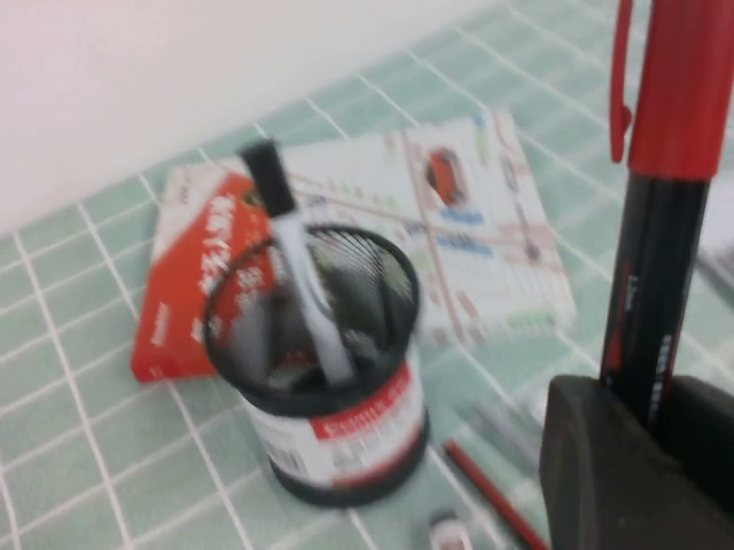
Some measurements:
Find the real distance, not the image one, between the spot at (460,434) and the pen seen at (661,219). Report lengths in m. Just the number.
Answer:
0.271
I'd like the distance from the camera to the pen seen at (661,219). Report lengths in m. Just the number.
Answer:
0.092
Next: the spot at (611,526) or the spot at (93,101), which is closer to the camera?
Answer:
spot at (611,526)
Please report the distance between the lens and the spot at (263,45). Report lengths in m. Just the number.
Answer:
0.512
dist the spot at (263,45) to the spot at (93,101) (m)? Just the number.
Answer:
0.127
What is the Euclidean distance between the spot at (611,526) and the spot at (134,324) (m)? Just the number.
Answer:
0.397
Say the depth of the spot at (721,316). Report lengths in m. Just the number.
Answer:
0.380
